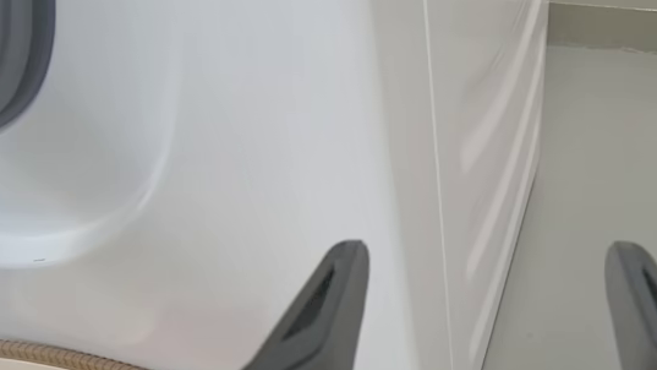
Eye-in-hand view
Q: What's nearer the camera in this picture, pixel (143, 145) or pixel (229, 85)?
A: The closer one is pixel (229, 85).
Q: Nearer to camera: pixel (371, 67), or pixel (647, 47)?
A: Pixel (371, 67) is nearer the lens.
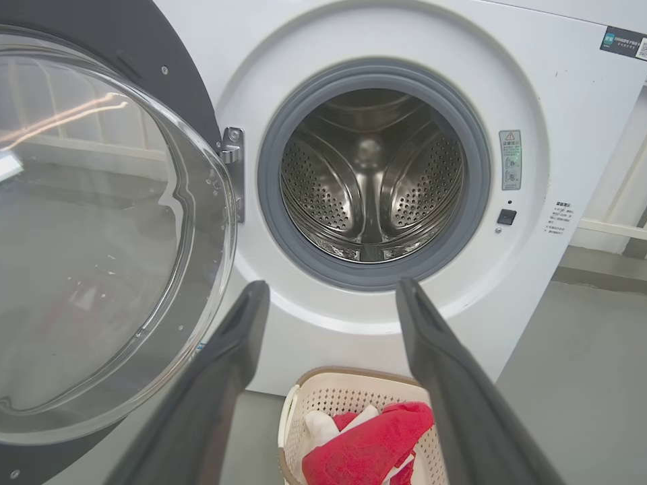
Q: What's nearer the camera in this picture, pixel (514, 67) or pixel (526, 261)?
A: The closer one is pixel (514, 67).
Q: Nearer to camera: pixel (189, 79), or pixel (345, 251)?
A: Pixel (189, 79) is nearer the lens.
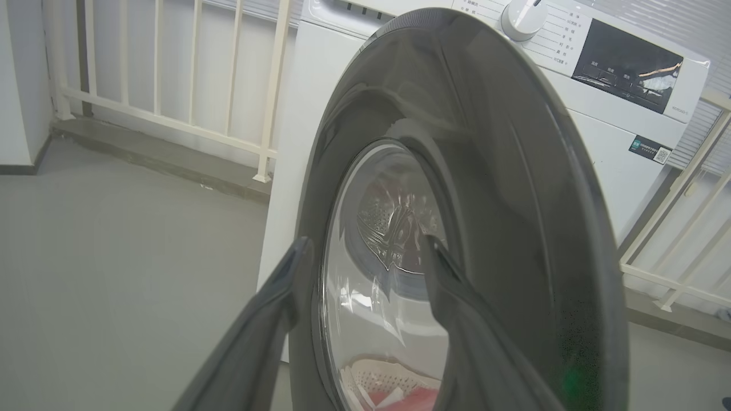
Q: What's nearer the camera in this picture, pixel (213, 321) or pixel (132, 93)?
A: The closer one is pixel (213, 321).
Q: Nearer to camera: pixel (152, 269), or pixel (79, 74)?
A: Pixel (152, 269) is nearer the lens.
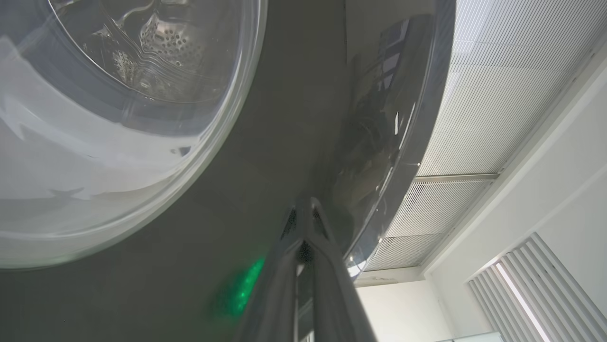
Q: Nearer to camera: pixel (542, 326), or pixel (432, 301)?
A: Pixel (542, 326) is nearer the lens.
